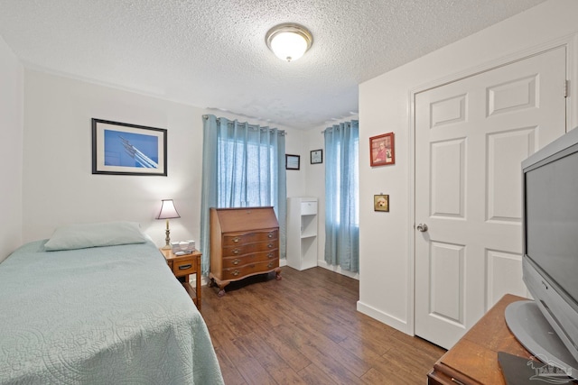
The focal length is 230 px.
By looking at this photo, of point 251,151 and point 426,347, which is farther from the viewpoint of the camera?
point 251,151

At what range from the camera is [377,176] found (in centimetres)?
226

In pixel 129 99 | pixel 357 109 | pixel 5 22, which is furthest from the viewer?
pixel 357 109

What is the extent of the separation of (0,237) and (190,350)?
1891 millimetres

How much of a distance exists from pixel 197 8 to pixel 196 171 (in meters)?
1.96

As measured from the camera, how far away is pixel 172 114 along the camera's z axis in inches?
114

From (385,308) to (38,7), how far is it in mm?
3417

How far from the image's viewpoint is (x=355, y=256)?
3332mm

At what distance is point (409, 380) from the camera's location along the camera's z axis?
150 cm

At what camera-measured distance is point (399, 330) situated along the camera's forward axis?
6.75 feet

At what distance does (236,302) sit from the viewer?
2617 mm

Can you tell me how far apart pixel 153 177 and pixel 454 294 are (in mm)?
3164

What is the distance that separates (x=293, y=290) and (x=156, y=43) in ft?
9.37

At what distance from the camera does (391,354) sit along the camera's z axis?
175 centimetres

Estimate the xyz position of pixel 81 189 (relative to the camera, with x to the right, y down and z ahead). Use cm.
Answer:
(-210, -3, 236)

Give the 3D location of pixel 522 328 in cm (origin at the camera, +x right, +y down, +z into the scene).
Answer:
(82, 48, 81)

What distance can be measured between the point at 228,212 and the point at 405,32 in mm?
2553

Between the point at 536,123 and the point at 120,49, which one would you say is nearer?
the point at 536,123

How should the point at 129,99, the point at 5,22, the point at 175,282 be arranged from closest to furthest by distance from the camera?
the point at 175,282 → the point at 5,22 → the point at 129,99

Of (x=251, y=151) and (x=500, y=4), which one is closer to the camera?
(x=500, y=4)

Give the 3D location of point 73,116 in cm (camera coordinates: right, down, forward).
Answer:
(-215, -76, 232)

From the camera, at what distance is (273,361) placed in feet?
5.59

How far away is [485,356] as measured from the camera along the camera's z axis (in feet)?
2.29
